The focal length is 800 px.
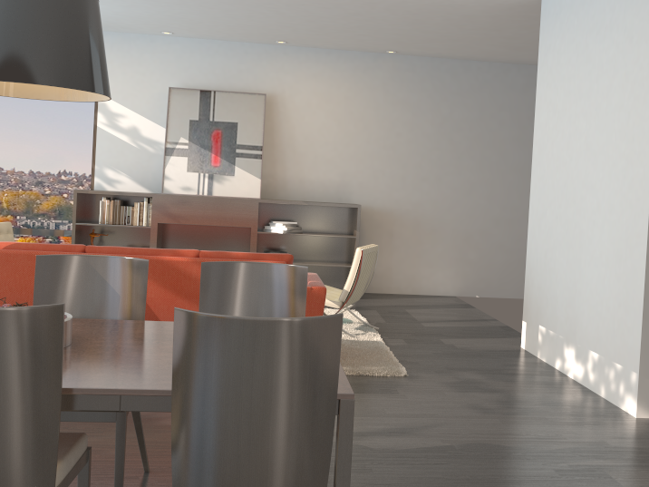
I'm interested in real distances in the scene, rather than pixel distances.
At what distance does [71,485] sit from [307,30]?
6.72 m

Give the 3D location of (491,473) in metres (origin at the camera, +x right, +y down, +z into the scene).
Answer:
(0.80, 1.11, 3.87)

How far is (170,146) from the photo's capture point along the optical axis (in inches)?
394

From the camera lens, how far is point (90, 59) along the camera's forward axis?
2761 mm

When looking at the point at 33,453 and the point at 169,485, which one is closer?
the point at 33,453

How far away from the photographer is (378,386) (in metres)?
5.51

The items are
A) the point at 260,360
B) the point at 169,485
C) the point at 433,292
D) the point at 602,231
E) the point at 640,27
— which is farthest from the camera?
the point at 433,292

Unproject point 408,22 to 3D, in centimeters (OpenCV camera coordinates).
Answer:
(89, -235, 841)

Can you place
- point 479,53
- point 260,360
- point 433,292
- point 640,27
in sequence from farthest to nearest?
1. point 433,292
2. point 479,53
3. point 640,27
4. point 260,360

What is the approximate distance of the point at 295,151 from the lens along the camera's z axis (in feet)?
34.1

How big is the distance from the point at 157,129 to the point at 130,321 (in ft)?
23.3

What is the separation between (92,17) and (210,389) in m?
1.40

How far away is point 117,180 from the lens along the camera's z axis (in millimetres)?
10254

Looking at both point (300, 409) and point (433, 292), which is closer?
point (300, 409)

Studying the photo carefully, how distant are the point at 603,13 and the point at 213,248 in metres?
5.54

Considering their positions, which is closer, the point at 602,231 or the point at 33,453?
the point at 33,453

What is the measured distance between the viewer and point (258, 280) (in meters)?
3.74

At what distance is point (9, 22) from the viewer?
2.61 metres

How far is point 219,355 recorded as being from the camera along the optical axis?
219cm

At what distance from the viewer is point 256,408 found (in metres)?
2.21

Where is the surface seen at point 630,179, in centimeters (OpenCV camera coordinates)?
(201, -42, 517)

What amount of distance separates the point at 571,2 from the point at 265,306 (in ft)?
13.4

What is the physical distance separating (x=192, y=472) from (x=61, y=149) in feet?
28.4
